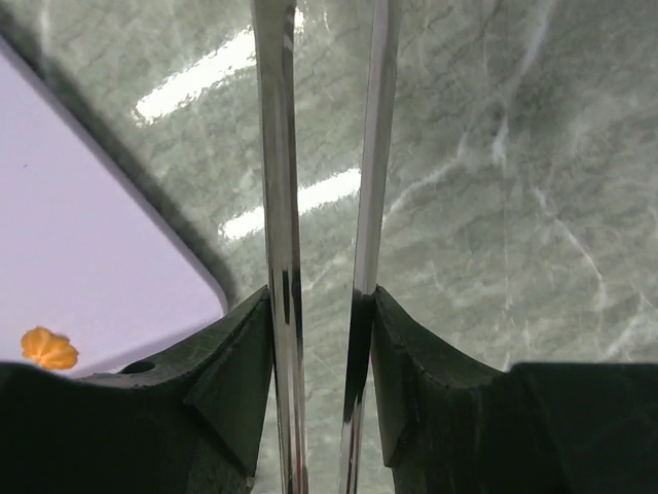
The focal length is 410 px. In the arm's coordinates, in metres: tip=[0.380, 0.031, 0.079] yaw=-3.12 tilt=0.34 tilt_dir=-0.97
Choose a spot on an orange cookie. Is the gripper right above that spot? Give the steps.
Orange cookie: at (51, 350)
Where the gripper would land: (353, 206)
Offset right in the image ≈ -0.232 m
Offset up in the image ≈ -0.142 m
Image right, in the arm's axes = (cos(yaw), sin(yaw)) = (cos(-3.12), sin(-3.12)) = (-1.000, -0.022)
Image up, in the arm's axes = (-sin(yaw), cos(yaw)) = (0.022, -1.000)
Move = offset right * image right + offset up * image up = -0.232 * (-1.000, -0.022) + (-0.142) * (0.022, -1.000) = (0.229, 0.147) m
Goal = tip + move = (0.380, 0.031) + (0.229, 0.147) = (0.609, 0.178) m
Length of the move = sqrt(0.229^2 + 0.147^2) = 0.272 m
Lined up (within 0.02 m)? 0.272 >= 0.02, so no
